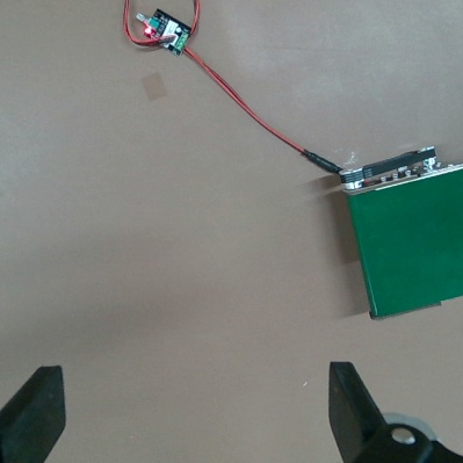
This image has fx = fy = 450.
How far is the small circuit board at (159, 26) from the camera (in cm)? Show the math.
True span ≈ 6.2 cm
Edge pixels: (140, 15), (184, 42)
Span in pixels = √((184 - 140)² + (42 - 15)²) = 52 px
Distance from the camera = focal length · true span / span in pixels = 450 · 6.2 / 52 = 53.7 cm
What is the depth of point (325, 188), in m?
0.570
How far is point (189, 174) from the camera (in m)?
0.564
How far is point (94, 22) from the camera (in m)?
0.534
